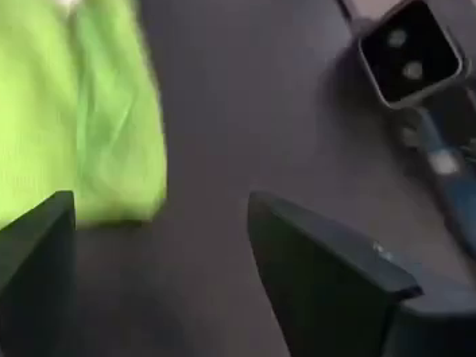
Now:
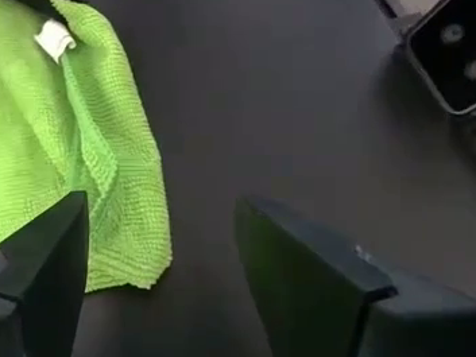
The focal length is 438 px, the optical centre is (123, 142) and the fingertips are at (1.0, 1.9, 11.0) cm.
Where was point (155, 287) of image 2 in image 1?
[146, 224]
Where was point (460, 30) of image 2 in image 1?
[404, 35]
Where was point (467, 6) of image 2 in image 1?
[411, 15]
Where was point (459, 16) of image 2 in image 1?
[404, 24]
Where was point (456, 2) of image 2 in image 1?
[404, 11]
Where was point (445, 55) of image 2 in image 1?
[388, 56]
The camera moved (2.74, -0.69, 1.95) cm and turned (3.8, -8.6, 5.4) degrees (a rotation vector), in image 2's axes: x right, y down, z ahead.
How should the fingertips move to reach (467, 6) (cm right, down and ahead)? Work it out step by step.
Match in image 1: (411, 15)
Lens distortion: small
Corrected for the turn = (411, 15) rotated by (-3.8, 8.6, -5.4) degrees = (495, 1)
Parallax in x = 495 - 467 = 28 px
Pixels from centre = 495 - 123 = 372 px
Depth = (focal length × move right - pixels from centre × move ahead) / parallax = (438 × 2.74 - 372 × 1.95) / 28 = (1200.12 - 725.4) / 28 = 474.72 / 28 = 17.0 cm
Right of the camera ≈ 13.5 cm
Down from the camera ≈ -5.4 cm
From the fingertips = (right, down, depth) - fingertips = (13.5, -5.4, 17.0) - (1.0, 1.9, 11.0) = (12.5, -7.3, 6.0) cm
If I closed now, would that point be between the fingertips? no
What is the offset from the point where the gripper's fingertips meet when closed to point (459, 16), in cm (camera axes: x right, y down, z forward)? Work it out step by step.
Match in image 1: (404, 24)
Lens distortion: small
Corrected for the turn = (404, 24) rotated by (-3.8, 8.6, -5.4) degrees = (488, 11)
Parallax in x = 488 - 459 = 29 px
Pixels from centre = 488 - 123 = 365 px
Depth = (focal length × move right - pixels from centre × move ahead) / parallax = (438 × 2.74 - 365 × 1.95) / 29 = (1200.12 - 711.75) / 29 = 488.37 / 29 = 16.8 cm
Right of the camera ≈ 13.1 cm
Down from the camera ≈ -4.9 cm
From the fingertips = (right, down, depth) - fingertips = (13.1, -4.9, 16.8) - (1.0, 1.9, 11.0) = (12.1, -6.8, 5.8) cm
If I closed now, would that point be between the fingertips? no
